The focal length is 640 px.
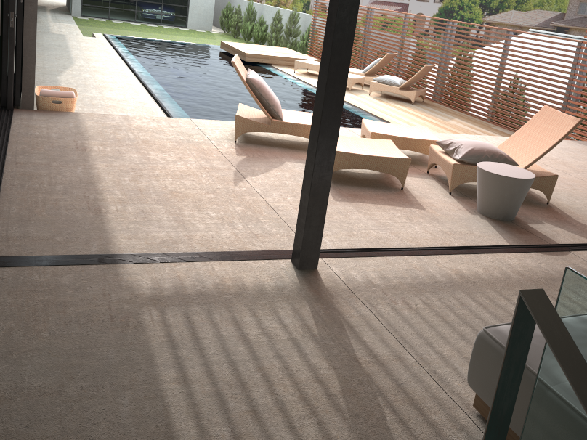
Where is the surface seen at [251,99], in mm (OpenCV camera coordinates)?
(-719, -2079, 10905)

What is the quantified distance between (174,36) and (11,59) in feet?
69.2

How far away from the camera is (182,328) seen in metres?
3.02

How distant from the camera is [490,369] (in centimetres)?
256

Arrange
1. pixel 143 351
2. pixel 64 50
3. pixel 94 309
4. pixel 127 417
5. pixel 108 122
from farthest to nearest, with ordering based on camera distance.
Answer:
1. pixel 64 50
2. pixel 108 122
3. pixel 94 309
4. pixel 143 351
5. pixel 127 417

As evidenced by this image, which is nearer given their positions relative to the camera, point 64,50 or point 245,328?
point 245,328

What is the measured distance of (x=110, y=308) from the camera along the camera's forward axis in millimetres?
3093

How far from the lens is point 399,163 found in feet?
18.6

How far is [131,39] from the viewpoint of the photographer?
1716 cm

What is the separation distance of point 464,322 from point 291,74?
1194 cm

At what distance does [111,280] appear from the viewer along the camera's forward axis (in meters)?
3.36

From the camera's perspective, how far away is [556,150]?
858 centimetres

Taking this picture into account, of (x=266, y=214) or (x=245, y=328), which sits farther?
(x=266, y=214)

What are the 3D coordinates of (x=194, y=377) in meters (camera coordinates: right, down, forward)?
(-0.40, 0.64, 2.68)

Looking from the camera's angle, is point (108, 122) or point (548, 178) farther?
point (108, 122)

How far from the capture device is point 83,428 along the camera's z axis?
2.32 metres

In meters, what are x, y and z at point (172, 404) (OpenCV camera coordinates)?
(-0.46, 0.70, 2.50)

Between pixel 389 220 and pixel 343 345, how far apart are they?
78.6 inches

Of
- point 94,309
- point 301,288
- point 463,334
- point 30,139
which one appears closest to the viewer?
point 94,309

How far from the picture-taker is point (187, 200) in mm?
4715

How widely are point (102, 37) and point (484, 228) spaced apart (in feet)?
46.6

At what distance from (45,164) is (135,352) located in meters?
2.79

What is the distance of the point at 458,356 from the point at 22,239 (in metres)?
2.47
